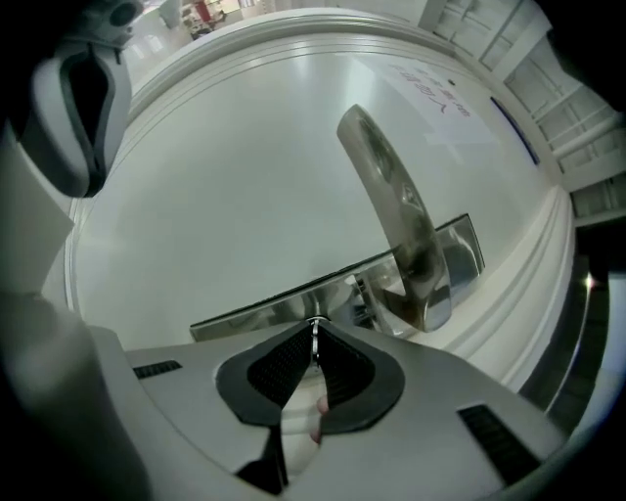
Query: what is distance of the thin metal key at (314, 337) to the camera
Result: 10.2 cm
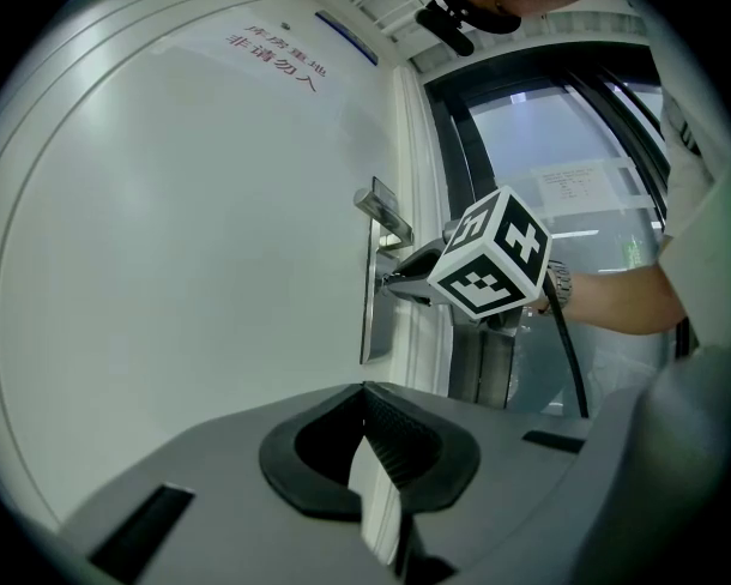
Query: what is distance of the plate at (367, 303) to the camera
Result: 27.6 cm
